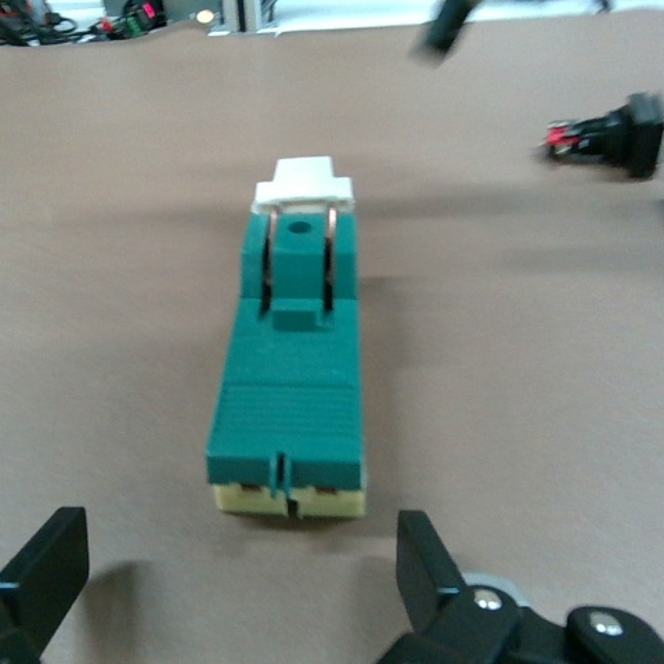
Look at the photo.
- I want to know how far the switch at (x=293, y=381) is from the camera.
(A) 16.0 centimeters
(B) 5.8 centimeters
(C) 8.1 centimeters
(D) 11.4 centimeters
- A
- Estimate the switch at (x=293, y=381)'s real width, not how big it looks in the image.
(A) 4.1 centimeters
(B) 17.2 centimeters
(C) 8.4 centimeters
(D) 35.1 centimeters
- A
